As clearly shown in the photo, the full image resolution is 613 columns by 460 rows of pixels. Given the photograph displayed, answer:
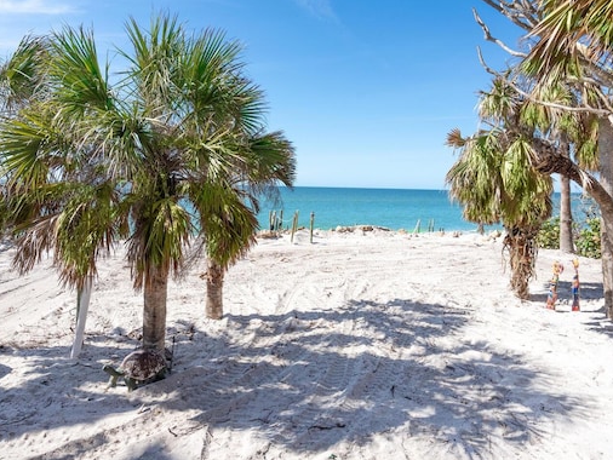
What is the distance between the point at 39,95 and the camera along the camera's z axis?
458 cm

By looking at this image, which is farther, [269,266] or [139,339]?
[269,266]

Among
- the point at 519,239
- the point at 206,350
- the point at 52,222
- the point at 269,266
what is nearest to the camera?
the point at 52,222

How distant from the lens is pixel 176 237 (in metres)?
4.15

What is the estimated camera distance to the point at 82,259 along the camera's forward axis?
402cm

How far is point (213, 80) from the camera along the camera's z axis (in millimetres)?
4714

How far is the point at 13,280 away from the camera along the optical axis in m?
10.9

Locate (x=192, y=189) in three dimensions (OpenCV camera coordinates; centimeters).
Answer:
(-130, -46, 450)

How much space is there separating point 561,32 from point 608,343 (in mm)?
5645

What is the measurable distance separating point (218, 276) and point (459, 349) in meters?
4.25

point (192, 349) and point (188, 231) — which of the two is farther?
point (192, 349)

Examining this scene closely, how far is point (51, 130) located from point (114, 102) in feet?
2.33

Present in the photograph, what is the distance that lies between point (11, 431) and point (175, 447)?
176 cm

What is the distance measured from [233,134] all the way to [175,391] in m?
3.23

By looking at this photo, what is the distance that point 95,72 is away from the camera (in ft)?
13.5

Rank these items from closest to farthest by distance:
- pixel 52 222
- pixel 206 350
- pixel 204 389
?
pixel 52 222
pixel 204 389
pixel 206 350

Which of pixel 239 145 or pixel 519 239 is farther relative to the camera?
pixel 519 239

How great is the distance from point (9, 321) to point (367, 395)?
282 inches

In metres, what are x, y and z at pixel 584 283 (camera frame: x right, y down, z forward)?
(7.47, 1.43, 11.67)

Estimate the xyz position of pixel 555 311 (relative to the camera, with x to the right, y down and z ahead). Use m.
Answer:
(5.05, 1.65, 8.80)

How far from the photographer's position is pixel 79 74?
4.01m

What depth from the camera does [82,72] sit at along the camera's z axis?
13.2 ft

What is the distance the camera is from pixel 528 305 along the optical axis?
922 centimetres
